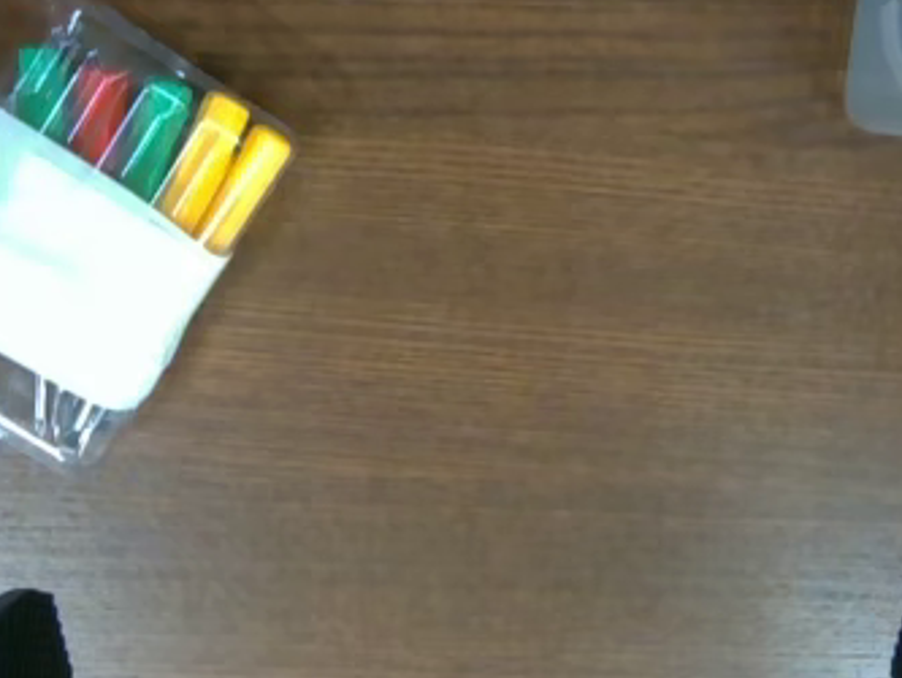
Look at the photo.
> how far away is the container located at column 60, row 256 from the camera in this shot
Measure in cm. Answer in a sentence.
Measured from the camera, the container located at column 60, row 256 is 21.6 centimeters away.
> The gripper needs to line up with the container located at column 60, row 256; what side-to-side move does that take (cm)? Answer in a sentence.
The left/right displacement of the container located at column 60, row 256 relative to the tool tip is 10.5 centimeters to the left.
